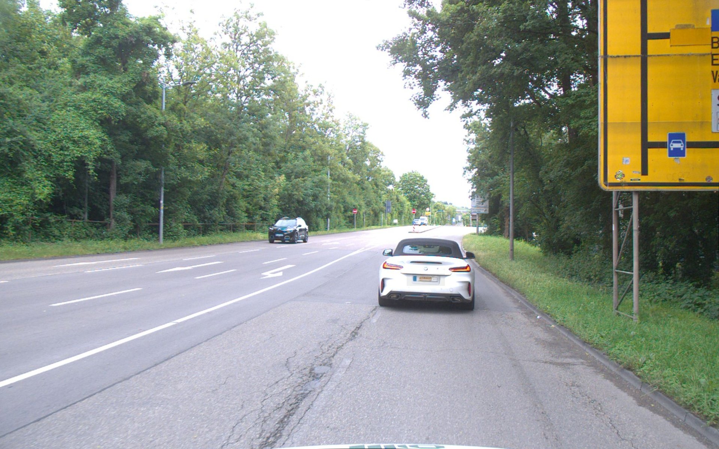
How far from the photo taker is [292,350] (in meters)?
7.41

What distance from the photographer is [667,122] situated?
9325 millimetres

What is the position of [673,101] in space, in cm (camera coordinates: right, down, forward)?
(474, -175, 931)

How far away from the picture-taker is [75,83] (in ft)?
79.0

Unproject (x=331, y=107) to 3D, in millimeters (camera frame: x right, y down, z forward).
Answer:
(-3978, -12642, 70720)

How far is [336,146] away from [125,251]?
51.2m

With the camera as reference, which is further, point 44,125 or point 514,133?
point 514,133

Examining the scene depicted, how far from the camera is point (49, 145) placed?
877 inches

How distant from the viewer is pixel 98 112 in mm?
23582

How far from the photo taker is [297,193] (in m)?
53.3

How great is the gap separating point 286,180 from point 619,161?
161ft

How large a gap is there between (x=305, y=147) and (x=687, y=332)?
55.5 m

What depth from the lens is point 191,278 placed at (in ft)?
53.9

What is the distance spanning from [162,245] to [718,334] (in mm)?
26356

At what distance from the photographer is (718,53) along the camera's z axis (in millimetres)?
9286

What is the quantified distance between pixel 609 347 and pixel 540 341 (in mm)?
1148

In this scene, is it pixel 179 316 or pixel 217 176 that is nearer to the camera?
pixel 179 316

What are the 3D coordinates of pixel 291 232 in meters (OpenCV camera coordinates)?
(-4.90, 0.77, 40.35)

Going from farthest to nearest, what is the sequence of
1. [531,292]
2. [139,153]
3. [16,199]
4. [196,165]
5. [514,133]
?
1. [196,165]
2. [139,153]
3. [514,133]
4. [16,199]
5. [531,292]

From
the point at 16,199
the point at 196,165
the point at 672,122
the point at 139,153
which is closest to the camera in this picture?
the point at 672,122

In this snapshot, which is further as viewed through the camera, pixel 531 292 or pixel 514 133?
pixel 514 133

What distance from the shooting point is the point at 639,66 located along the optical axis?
30.8 ft

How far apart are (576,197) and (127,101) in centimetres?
1786
